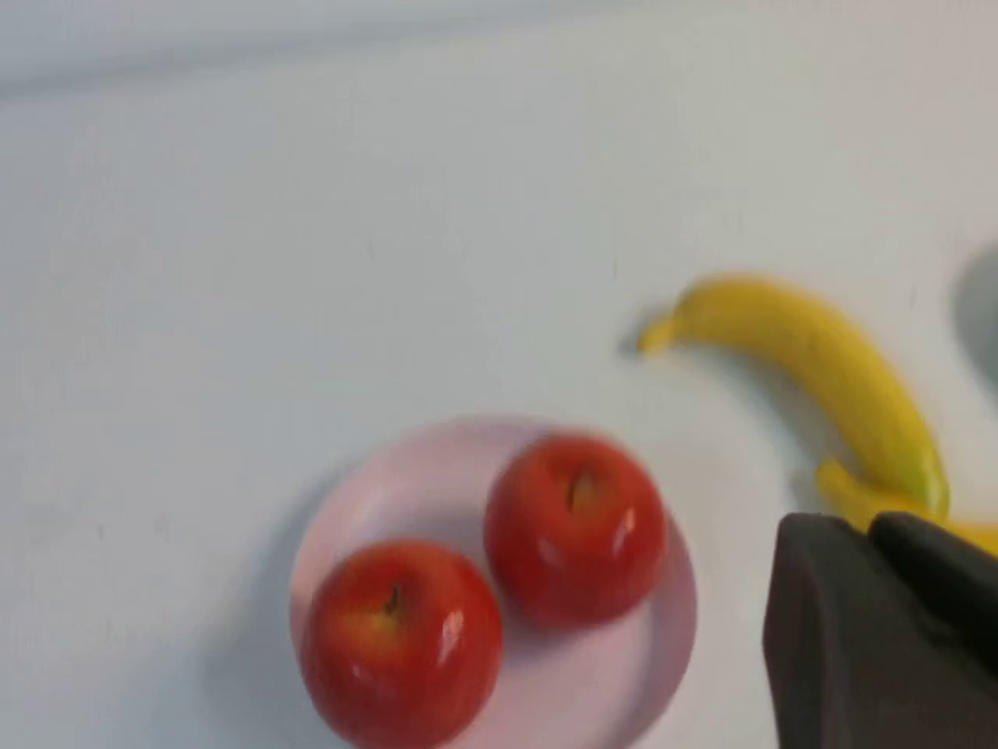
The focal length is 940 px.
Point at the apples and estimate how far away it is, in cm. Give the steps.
Pixel: (574, 529)
Edge pixels: (525, 450), (623, 613)
Size in the image = √((623 − 525)² + (613 − 450)²) = 190 px
Actual size ≈ 7.9 cm
Distance from the camera = focal length × actual size ÷ size in the image = 940 × 7.9 ÷ 190 = 39.1 cm
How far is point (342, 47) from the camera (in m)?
0.747
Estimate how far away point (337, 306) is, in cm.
56.5
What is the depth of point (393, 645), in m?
0.350
